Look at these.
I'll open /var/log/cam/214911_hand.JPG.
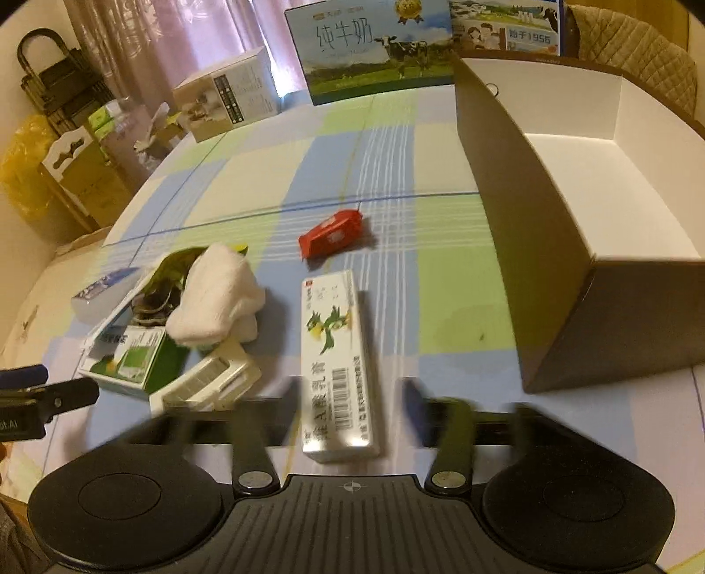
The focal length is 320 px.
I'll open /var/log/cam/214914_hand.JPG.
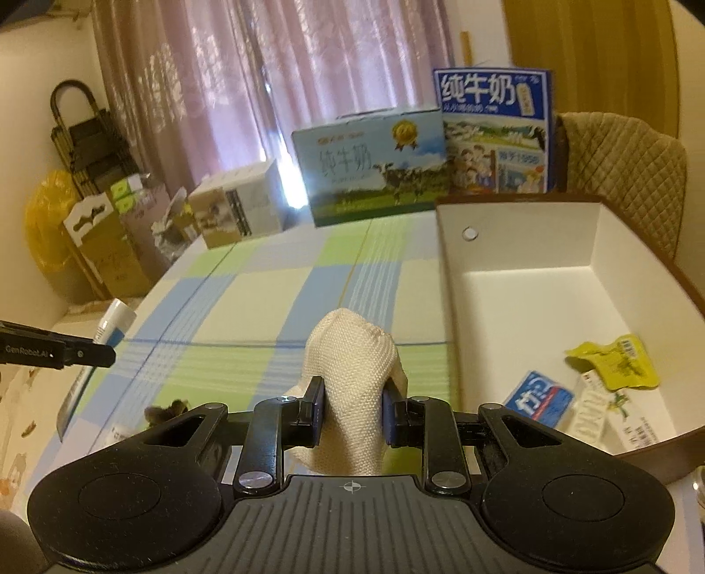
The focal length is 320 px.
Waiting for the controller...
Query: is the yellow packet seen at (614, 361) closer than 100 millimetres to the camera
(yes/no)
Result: No
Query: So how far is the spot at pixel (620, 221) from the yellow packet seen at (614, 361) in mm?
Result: Approx. 178 millimetres
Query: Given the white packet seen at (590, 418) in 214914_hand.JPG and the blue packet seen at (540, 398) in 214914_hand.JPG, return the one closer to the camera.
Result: The white packet
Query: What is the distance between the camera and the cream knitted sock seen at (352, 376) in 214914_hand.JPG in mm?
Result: Approx. 123 millimetres
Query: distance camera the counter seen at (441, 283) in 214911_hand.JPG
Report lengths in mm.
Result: Approx. 241 millimetres
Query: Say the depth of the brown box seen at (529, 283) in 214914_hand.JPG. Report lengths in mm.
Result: Approx. 400 millimetres
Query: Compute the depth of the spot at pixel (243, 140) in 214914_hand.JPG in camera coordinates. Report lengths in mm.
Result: Approx. 1447 millimetres
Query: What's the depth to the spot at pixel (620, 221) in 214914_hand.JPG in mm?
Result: Approx. 293 millimetres
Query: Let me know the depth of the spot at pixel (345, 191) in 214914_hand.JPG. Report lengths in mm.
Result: Approx. 598 millimetres
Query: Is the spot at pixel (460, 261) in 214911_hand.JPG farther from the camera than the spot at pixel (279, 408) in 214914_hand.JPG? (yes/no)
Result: Yes
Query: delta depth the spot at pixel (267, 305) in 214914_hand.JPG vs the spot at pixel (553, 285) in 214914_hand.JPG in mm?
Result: Approx. 88 millimetres
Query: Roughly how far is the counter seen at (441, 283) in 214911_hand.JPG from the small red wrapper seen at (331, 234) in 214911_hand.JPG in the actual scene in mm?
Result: Approx. 97 millimetres
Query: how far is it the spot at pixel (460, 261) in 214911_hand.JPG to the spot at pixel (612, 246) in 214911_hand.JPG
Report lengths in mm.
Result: Approx. 149 millimetres
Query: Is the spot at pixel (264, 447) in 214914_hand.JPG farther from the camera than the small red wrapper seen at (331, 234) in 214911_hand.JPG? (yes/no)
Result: No
